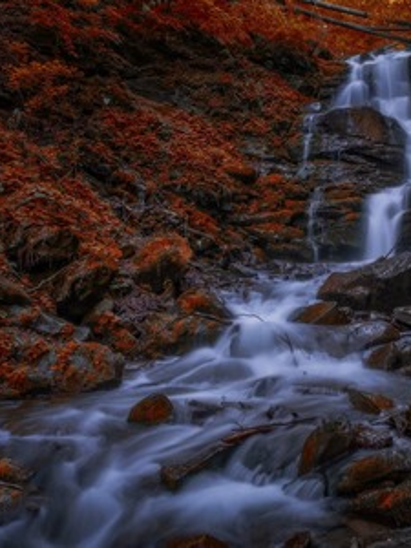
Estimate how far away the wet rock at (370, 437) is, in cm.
409.8
